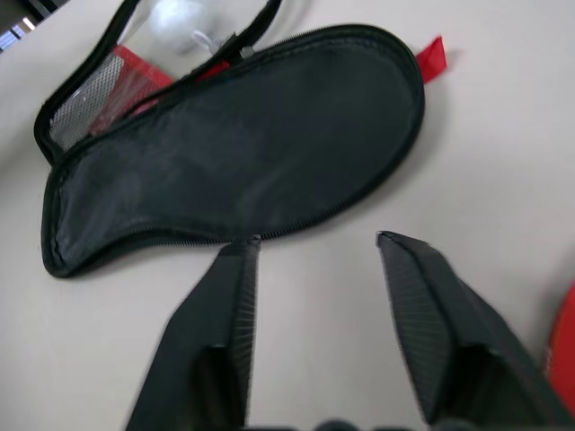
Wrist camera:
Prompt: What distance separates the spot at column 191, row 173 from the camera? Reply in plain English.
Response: Depth: 0.224 metres.

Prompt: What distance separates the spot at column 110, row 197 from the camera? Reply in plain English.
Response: Depth: 0.242 metres.

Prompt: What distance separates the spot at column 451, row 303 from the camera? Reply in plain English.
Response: Depth: 0.065 metres.

